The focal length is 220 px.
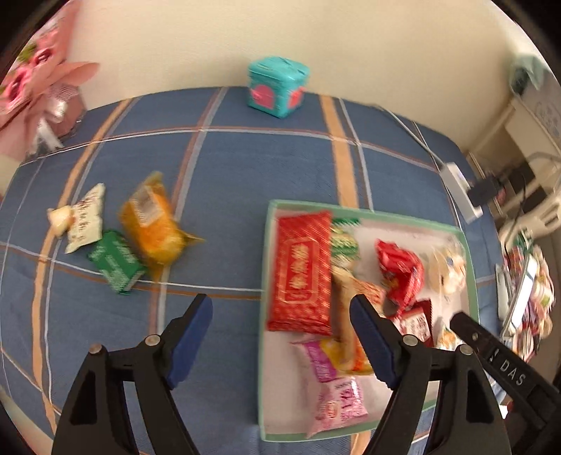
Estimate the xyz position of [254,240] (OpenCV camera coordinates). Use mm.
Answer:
(-26, 0, 224)

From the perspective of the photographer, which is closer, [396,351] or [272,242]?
[396,351]

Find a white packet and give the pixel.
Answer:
(86, 218)

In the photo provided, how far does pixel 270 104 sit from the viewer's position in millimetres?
293

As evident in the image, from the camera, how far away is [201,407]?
0.496 feet

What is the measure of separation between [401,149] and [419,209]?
0.132 meters

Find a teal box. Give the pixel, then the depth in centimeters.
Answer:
[276, 87], 25.9 centimeters

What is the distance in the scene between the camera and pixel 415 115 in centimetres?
38.0

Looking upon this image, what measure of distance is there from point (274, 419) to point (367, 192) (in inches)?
11.43

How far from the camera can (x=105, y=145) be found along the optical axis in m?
0.252

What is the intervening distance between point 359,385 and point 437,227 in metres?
0.227

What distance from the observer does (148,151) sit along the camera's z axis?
0.254 metres

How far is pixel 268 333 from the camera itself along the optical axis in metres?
0.188

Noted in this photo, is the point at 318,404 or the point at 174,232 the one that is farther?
the point at 174,232

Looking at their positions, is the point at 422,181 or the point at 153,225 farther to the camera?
the point at 422,181

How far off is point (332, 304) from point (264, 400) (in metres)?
0.114

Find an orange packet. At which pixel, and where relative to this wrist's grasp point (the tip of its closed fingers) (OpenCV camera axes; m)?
(154, 228), offset (-0.114, -0.046, 0.043)

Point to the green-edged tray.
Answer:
(368, 211)

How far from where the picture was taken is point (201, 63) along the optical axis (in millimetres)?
288

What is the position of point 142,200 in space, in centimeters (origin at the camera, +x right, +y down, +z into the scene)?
(-13.6, -4.0, 18.2)

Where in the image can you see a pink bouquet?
(38, 83)

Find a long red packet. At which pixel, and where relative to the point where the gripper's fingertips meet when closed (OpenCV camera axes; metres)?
(301, 273), offset (0.020, -0.005, 0.060)

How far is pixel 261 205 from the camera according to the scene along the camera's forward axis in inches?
9.45
